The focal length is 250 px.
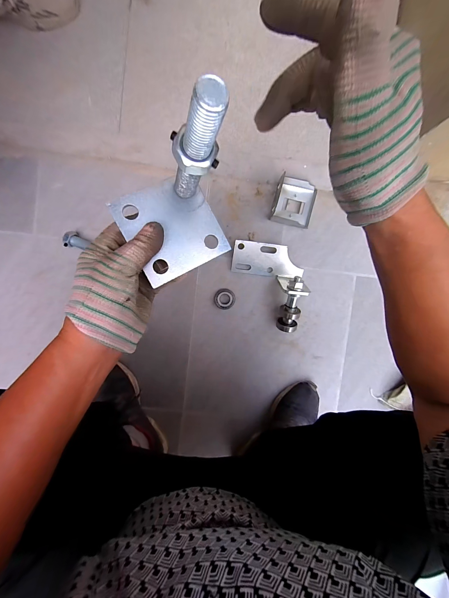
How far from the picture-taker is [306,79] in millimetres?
180

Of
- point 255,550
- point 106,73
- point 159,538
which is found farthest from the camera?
point 106,73

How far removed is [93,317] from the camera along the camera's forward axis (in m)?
0.22

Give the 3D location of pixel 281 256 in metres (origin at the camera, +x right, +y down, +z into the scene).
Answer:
(0.139, -0.104, 0.610)

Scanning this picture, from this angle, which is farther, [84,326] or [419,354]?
[419,354]

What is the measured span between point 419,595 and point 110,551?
24.4cm

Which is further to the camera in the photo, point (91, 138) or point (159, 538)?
point (91, 138)

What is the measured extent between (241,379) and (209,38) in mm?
787

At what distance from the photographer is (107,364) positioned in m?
0.25

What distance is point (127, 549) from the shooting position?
22.3cm

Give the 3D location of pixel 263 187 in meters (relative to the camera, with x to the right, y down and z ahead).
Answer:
(0.096, -0.272, 0.612)

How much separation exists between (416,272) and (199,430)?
0.61 metres

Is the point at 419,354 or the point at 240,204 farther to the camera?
the point at 240,204

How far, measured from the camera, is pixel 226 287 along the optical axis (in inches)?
24.79

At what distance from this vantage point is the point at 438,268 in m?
0.20

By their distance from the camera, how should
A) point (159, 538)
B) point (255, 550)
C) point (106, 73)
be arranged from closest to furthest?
point (255, 550), point (159, 538), point (106, 73)

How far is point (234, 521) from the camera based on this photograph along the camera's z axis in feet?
0.91

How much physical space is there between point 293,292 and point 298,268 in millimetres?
82

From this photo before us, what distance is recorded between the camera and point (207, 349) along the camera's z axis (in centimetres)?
63.8

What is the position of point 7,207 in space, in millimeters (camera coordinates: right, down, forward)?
(-503, -212, 580)

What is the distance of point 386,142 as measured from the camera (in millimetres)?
143

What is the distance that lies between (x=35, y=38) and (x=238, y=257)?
64.3cm

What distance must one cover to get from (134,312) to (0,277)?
0.57m
